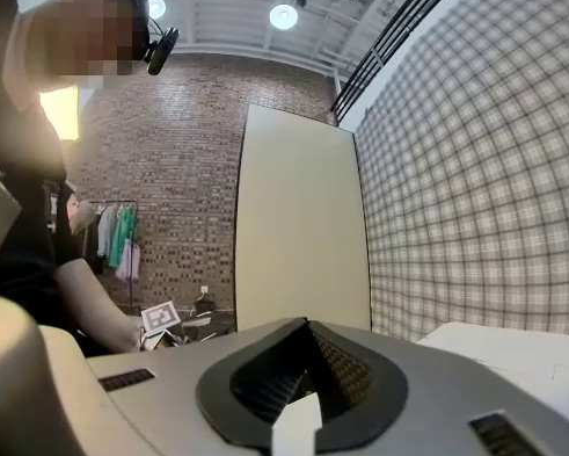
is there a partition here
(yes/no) yes
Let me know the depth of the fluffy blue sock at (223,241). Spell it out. not in view
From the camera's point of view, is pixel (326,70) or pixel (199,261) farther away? pixel (326,70)
